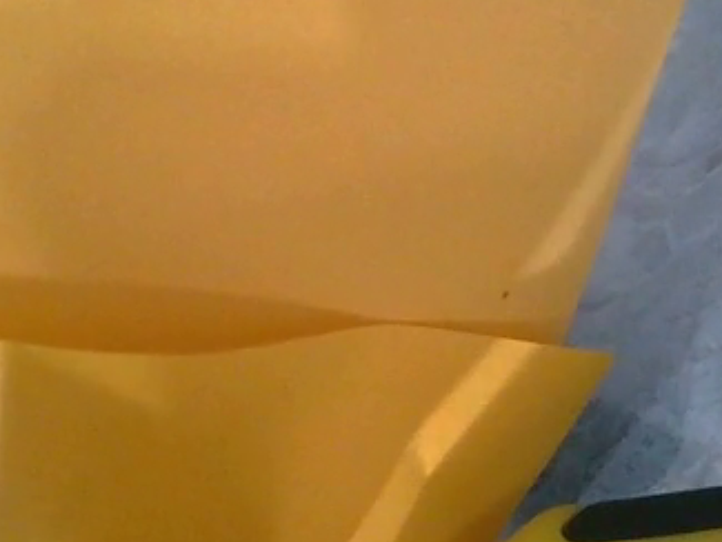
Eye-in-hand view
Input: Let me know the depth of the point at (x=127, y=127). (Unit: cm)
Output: approx. 6.0 cm
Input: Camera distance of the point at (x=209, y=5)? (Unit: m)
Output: approx. 0.062 m
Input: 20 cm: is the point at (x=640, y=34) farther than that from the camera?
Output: no
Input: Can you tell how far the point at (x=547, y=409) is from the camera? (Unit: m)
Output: approx. 0.116 m
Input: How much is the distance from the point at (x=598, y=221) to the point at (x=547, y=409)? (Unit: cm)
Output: approx. 2.5 cm
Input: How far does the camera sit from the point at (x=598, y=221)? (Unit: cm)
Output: approx. 11.3 cm
